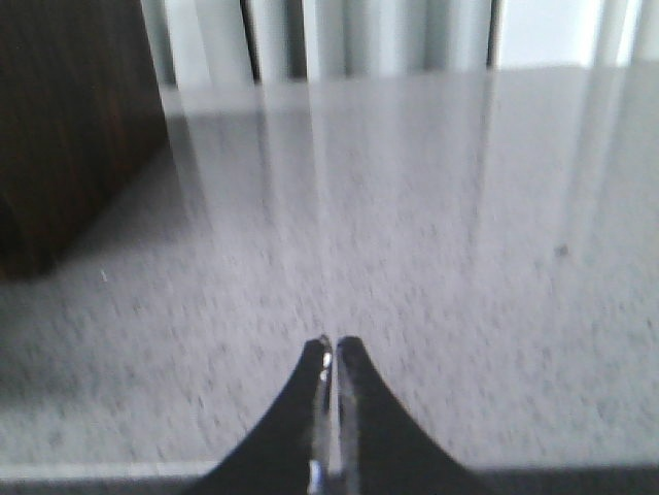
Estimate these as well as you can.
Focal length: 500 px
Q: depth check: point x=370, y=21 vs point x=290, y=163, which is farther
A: point x=370, y=21
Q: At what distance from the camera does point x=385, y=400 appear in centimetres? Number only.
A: 8.5
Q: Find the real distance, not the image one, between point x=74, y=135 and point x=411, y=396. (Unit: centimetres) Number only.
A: 26.0
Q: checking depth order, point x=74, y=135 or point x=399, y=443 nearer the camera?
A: point x=399, y=443
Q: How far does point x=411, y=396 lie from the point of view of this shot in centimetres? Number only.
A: 19.8
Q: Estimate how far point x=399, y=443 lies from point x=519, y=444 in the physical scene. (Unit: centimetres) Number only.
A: 12.5
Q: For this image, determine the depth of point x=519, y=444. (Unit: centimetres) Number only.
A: 17.6
